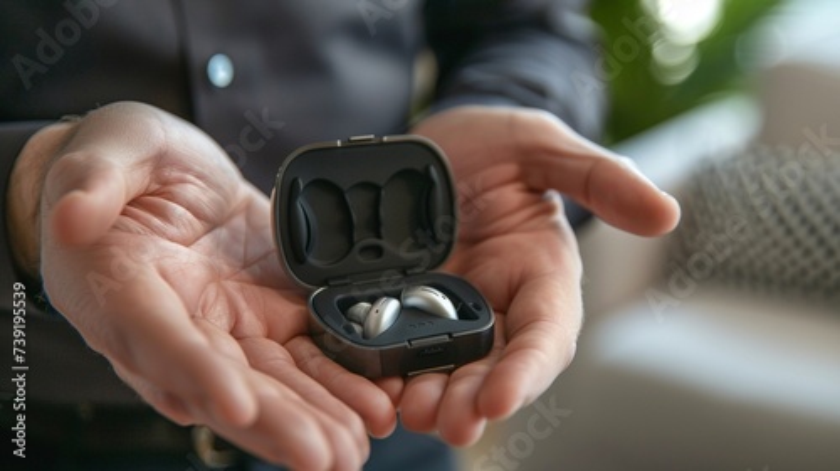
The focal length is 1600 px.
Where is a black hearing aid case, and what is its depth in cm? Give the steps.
Position in the image: (377, 251)
Edges: (326, 143), (434, 370)
Size in pixels = sqrt((434 - 326)^2 + (370 - 143)^2) = 251 px
Physical size ≈ 10.2 cm
Distance from the camera = focal length * physical size / size in pixels = 1600 * 10.2 / 251 = 65.0 cm
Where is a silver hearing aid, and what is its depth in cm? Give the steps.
Position in the image: (429, 301)
Edges: (404, 291), (457, 313)
Size in pixels = sqrt((457 - 404)^2 + (313 - 291)^2) = 57 px
Physical size ≈ 2.3 cm
Distance from the camera = focal length * physical size / size in pixels = 1600 * 2.3 / 57 = 64.6 cm
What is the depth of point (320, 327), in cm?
59.6
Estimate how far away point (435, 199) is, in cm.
65.3
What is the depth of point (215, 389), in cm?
47.5
